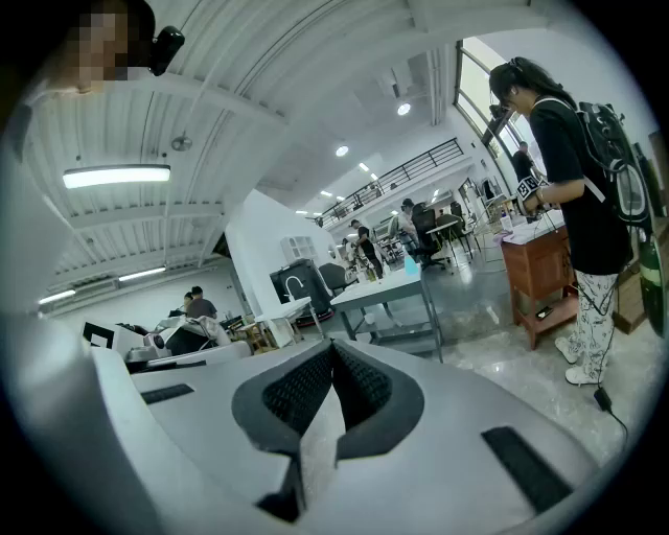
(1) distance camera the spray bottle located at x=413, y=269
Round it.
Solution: The camera sees the spray bottle located at x=413, y=269 at a depth of 1.0 meters.
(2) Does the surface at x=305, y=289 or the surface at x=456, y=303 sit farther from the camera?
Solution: As for the surface at x=305, y=289 and the surface at x=456, y=303, the farther away is the surface at x=305, y=289.
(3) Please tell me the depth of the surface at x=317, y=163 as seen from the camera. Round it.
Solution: Looking through the camera, the surface at x=317, y=163 is about 6.5 meters away.
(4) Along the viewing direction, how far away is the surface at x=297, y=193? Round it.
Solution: Seen from the camera, the surface at x=297, y=193 lies at a depth of 7.9 meters.
